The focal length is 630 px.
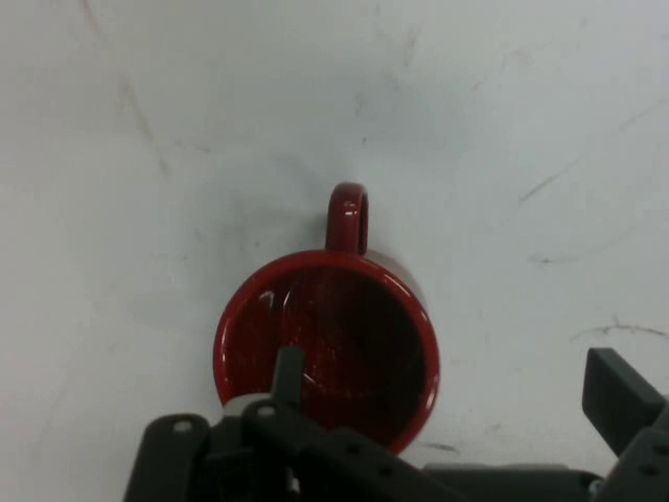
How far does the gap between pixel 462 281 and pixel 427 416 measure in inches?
3.84

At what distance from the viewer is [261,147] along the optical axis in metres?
0.34

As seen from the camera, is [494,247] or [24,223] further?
[24,223]

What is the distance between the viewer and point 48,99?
355 millimetres

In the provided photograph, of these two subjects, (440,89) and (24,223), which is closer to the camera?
(440,89)

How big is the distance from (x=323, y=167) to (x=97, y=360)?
0.566 ft

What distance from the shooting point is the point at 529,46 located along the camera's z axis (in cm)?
31.7

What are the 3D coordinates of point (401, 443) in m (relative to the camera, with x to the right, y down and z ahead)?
(0.027, 0.079, 0.258)

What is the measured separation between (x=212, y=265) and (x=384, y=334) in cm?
10.3

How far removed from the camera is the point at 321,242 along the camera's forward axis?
1.126ft

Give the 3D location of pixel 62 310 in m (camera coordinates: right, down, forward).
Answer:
(-0.158, 0.035, 0.368)

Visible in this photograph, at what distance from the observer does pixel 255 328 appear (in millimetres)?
311

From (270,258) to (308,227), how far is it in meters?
0.03

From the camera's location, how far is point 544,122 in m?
0.32

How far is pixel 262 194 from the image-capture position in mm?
345

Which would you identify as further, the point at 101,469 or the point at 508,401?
the point at 101,469

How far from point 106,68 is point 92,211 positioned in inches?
3.12

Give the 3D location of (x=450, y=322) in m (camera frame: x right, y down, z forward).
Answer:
(0.061, 0.039, 0.338)

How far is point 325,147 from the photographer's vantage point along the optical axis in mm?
337

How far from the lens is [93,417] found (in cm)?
37.3

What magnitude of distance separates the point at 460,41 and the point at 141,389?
0.26 metres
